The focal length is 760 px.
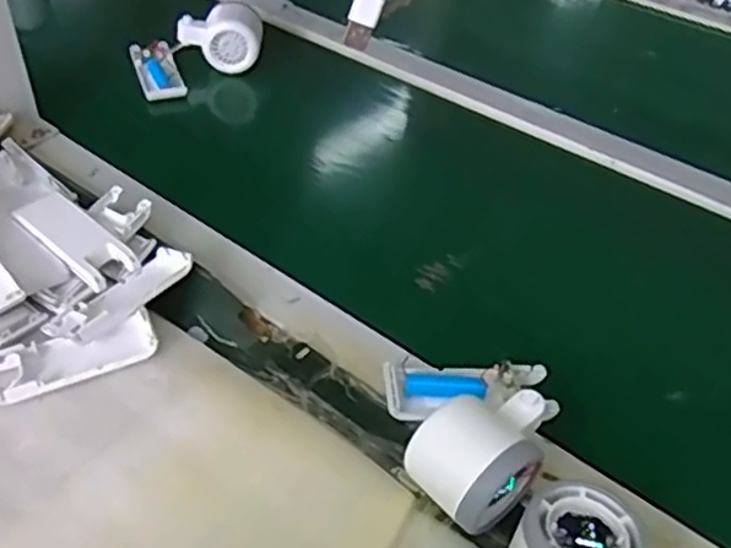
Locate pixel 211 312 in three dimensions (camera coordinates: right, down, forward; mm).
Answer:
(-106, 26, 521)

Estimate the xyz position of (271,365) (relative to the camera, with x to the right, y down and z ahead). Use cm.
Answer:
(-6.2, 6.0, 49.7)

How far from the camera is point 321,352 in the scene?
20.26 inches

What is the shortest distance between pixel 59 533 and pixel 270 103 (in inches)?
20.72

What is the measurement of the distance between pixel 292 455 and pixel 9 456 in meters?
0.16

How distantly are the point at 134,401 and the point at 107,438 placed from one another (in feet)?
0.10

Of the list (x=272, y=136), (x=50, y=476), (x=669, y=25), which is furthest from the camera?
(x=669, y=25)

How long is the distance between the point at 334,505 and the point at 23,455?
0.18 metres

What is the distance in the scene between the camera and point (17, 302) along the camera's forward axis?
1.567ft

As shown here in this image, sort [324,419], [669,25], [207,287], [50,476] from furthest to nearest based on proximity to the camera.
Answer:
[669,25], [207,287], [324,419], [50,476]

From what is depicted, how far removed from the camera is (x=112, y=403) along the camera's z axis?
454 millimetres

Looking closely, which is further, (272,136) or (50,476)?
(272,136)

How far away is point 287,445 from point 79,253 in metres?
0.21

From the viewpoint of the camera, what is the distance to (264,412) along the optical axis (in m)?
0.45

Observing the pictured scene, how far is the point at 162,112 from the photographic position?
0.74m

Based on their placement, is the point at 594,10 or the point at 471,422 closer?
the point at 471,422

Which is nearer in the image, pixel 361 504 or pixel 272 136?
pixel 361 504

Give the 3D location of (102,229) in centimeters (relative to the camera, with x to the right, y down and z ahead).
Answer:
(-18.8, -3.1, 53.7)

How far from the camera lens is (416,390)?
47.5 cm

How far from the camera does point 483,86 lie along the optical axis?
83.7 centimetres

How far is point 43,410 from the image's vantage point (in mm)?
449

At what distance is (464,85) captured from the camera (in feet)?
2.72

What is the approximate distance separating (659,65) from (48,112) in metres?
0.69
